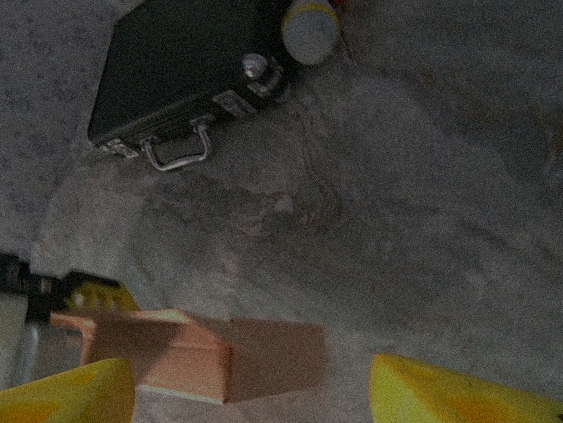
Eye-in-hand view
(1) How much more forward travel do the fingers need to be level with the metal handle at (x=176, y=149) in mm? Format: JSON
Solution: {"value_mm": 416}
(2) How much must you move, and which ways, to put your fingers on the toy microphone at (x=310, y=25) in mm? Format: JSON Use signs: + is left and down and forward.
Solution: {"left_mm": -56, "down_mm": -89, "forward_mm": 310}
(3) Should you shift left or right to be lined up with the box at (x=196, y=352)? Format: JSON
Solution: {"value": "left"}
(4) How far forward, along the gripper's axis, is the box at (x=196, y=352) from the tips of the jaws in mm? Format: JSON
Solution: {"value_mm": 88}
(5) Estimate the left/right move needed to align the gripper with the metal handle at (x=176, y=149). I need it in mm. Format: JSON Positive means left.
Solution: {"left_mm": 88}
